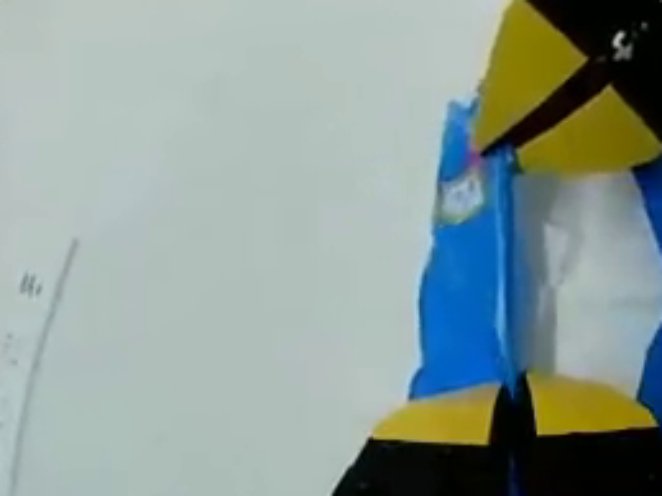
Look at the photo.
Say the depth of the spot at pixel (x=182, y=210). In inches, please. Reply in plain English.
From the look of it, the spot at pixel (x=182, y=210) is 11.0 inches from the camera.

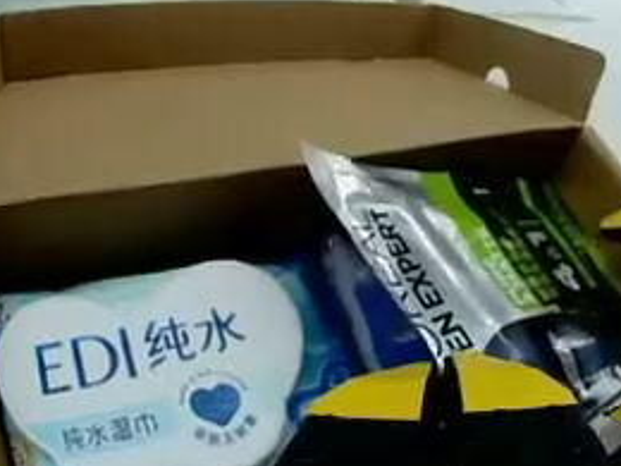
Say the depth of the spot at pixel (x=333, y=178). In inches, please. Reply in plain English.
From the look of it, the spot at pixel (x=333, y=178) is 6.2 inches from the camera.

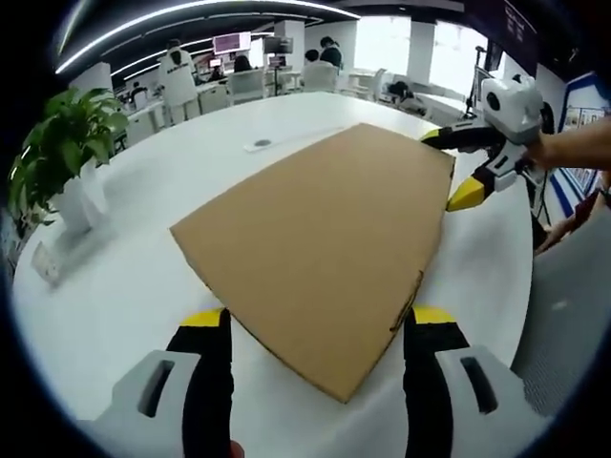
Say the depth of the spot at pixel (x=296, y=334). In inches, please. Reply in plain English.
From the look of it, the spot at pixel (x=296, y=334) is 3.0 inches from the camera.

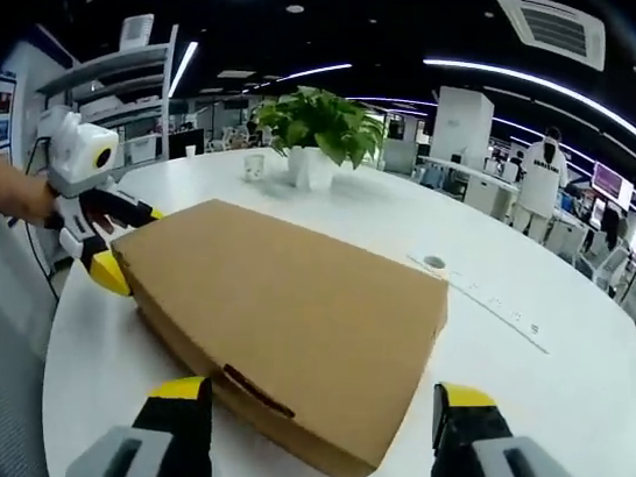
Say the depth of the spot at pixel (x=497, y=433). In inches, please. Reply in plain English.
From the look of it, the spot at pixel (x=497, y=433) is 1.7 inches from the camera.

